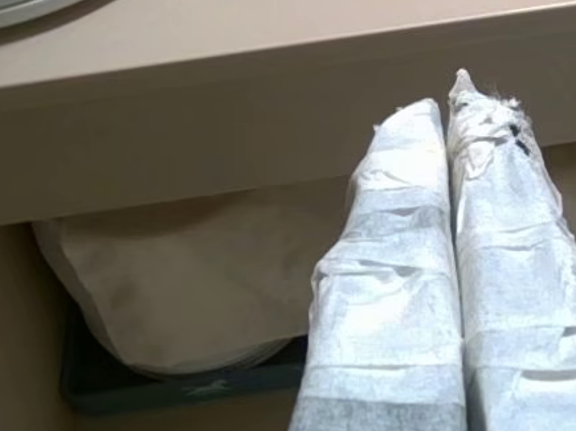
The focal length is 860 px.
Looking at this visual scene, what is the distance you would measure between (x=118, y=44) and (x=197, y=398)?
0.485 meters

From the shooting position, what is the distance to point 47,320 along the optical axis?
2.630 ft

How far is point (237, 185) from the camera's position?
45.1 centimetres

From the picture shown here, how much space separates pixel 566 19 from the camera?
371mm

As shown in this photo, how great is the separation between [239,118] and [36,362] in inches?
17.10

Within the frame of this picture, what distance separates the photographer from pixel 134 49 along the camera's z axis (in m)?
0.388

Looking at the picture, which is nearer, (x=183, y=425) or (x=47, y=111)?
(x=47, y=111)

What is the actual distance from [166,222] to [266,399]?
0.240m

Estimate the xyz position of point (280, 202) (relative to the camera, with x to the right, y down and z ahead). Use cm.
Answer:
(-0.5, -1.1, 63.9)

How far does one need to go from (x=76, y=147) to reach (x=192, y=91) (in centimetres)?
6.6

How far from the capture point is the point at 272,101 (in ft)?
1.316

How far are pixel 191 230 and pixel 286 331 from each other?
14.7cm

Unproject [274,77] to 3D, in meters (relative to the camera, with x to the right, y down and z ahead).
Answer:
(-0.005, -0.064, 0.390)

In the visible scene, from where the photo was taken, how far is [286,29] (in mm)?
382

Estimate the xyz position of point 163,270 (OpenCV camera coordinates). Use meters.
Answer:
(-0.094, 0.041, 0.670)

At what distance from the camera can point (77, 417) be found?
32.49 inches

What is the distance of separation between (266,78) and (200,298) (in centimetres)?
33.2

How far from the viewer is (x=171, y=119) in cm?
40.6

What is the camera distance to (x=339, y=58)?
0.383 m
